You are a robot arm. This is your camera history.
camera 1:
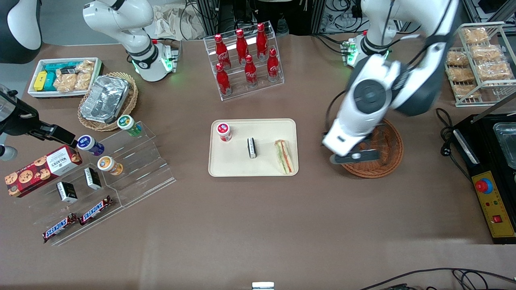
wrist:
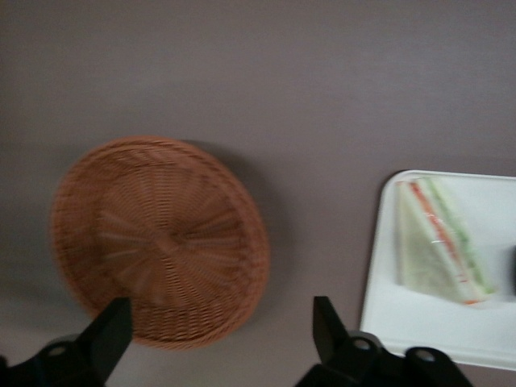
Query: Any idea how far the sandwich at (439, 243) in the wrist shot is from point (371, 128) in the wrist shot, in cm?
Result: roughly 17.4 cm
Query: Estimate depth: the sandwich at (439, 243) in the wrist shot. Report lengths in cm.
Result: That's 40.1 cm.
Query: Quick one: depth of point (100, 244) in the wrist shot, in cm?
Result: Roughly 45.4 cm.
